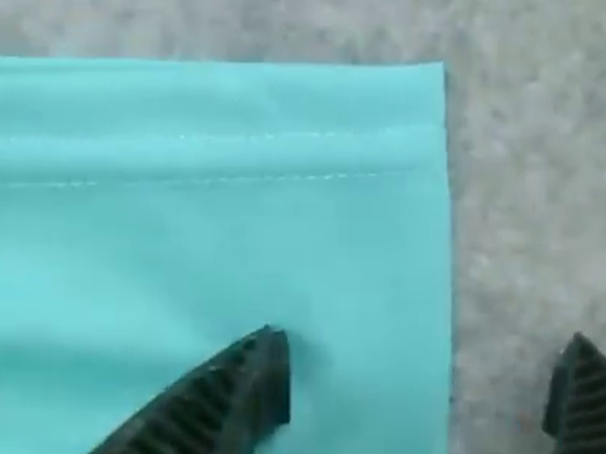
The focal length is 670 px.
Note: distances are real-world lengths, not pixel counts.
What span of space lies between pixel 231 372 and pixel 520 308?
0.05 metres

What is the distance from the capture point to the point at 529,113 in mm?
115

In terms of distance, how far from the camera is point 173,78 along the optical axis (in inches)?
4.32

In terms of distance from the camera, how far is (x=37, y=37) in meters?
0.11

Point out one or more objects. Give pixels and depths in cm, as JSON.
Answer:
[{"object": "teal sleeve", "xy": [84, 212], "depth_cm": 11.3}]

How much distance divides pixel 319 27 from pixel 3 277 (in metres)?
0.07

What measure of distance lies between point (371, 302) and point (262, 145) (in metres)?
0.03

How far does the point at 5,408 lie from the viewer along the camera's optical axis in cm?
11.6

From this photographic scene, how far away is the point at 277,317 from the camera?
4.61 inches

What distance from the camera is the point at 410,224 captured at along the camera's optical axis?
11.6 cm

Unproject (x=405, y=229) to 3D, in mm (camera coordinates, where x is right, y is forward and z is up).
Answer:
(18, 116, -1)

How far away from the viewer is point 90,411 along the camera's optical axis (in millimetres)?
117

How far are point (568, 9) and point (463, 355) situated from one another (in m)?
0.06

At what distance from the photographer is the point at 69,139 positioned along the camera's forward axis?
0.11 metres

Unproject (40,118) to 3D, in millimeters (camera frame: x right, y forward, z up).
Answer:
(-41, 110, 17)
